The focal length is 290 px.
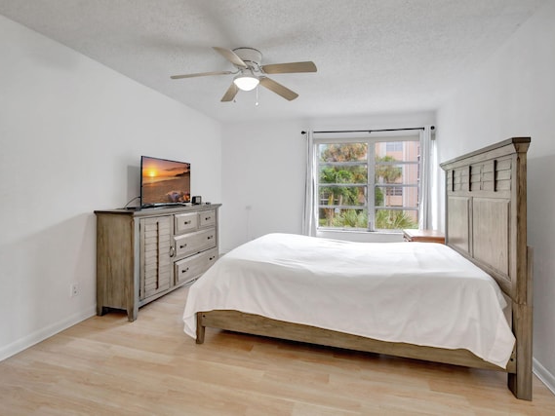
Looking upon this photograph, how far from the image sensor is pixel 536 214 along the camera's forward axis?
2003 mm

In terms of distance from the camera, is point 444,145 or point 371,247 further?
point 444,145

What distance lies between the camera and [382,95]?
12.5ft

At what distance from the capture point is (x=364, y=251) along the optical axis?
2728 mm

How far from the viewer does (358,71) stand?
305 centimetres

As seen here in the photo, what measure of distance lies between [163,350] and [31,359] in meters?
0.92

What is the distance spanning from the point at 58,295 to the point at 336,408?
2.45m

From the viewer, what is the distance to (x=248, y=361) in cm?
212

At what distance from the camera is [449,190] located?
2999mm

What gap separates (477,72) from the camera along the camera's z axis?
2.99m

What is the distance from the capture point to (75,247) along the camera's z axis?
2.70m

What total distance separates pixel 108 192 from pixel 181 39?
1.72 meters

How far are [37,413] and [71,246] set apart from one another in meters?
1.42

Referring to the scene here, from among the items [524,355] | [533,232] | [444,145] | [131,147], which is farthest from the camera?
[444,145]

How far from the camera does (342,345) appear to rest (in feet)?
6.76

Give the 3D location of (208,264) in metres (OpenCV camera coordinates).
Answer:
(-0.96, 0.79, 4.06)

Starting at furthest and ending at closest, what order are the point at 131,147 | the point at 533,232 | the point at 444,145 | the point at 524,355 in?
the point at 444,145 → the point at 131,147 → the point at 533,232 → the point at 524,355

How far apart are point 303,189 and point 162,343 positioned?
3350mm

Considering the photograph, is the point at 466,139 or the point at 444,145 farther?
the point at 444,145

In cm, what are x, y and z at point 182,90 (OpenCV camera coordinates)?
(-119, -148, 368)

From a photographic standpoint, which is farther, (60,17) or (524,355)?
(60,17)

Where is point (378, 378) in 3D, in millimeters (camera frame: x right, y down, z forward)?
(669, 1125, 1931)

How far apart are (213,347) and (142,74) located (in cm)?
286
